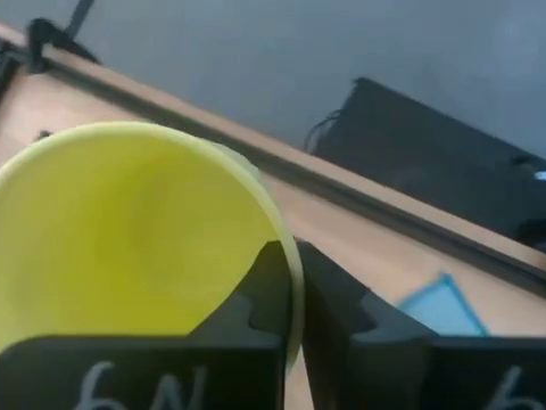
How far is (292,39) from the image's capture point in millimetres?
1369

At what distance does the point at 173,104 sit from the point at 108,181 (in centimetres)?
33.4

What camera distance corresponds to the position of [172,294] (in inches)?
5.83

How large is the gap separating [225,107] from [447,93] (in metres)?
0.765

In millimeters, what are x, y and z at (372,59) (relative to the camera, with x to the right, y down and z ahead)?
(349, -511, 1304)

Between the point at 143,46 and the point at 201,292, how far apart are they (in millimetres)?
1579

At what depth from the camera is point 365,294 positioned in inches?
2.92

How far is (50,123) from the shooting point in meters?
0.481

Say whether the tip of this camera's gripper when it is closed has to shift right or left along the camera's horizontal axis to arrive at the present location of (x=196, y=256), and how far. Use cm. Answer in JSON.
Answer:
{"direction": "left", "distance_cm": 3.7}

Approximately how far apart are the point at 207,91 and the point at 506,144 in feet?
3.352

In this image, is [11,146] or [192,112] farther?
[11,146]

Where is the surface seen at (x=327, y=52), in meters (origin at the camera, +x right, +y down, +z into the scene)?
(0.195, -0.552, 1.339)

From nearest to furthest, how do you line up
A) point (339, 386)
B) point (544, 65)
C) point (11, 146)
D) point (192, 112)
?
point (339, 386)
point (192, 112)
point (11, 146)
point (544, 65)

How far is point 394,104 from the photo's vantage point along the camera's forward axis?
2.498 ft

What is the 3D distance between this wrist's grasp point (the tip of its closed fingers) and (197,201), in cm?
5.1

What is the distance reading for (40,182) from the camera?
108mm

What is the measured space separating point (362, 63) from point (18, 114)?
3.670 feet

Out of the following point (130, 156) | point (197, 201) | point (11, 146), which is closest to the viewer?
point (130, 156)

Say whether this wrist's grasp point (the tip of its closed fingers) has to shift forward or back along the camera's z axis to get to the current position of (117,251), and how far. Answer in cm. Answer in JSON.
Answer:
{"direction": "forward", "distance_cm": 3.1}

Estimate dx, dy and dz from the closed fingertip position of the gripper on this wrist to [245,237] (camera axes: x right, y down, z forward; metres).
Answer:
(-0.016, -0.006, 0.031)

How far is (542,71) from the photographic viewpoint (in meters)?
1.188

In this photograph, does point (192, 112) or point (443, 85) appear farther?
point (443, 85)

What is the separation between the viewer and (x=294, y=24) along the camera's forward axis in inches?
54.24

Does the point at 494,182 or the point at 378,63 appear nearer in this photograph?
the point at 494,182

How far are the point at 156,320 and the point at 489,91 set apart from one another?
136.6 cm

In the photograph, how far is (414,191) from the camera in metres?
0.725

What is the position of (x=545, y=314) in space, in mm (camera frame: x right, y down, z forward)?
(241, 97, 333)
